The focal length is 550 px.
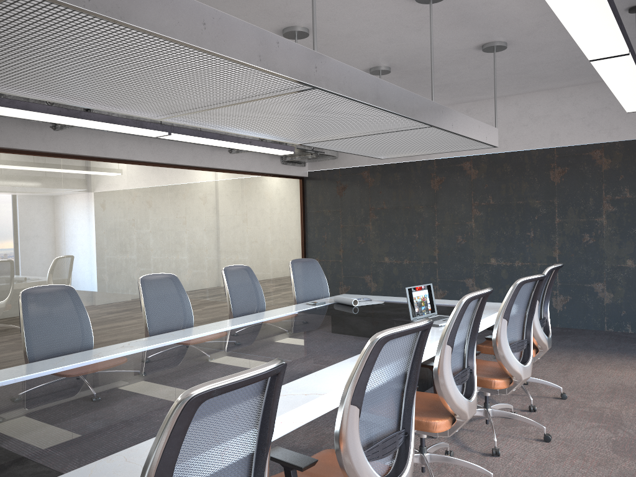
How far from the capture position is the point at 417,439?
3897 millimetres

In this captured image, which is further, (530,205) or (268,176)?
(268,176)

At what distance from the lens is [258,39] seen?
2.63 m

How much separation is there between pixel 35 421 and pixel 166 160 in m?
5.57

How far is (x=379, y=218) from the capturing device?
9.37 metres

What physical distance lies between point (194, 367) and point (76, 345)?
1.23 m

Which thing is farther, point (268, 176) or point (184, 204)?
point (268, 176)

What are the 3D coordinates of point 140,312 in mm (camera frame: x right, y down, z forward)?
(-2349, 980, 7270)

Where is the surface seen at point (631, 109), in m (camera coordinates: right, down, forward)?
(2.68, -1.10, 4.70)

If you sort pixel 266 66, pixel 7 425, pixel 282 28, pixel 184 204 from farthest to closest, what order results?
1. pixel 184 204
2. pixel 282 28
3. pixel 266 66
4. pixel 7 425

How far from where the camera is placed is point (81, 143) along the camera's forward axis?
6.47 m

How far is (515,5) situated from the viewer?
184 inches

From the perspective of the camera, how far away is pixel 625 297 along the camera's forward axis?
731cm

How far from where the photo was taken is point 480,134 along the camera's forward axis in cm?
526

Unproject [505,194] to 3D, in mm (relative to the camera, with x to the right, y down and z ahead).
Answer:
(2774, -649, 8158)

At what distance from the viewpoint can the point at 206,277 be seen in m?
8.25

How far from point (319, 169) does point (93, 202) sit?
173 inches

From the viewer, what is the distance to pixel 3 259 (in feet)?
19.2

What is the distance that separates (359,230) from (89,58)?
24.2 feet

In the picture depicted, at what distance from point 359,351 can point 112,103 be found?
2150mm

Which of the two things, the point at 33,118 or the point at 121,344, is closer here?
the point at 121,344

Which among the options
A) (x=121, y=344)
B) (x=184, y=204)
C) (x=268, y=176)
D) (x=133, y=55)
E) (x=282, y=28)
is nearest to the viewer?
(x=133, y=55)

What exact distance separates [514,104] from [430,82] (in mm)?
1647
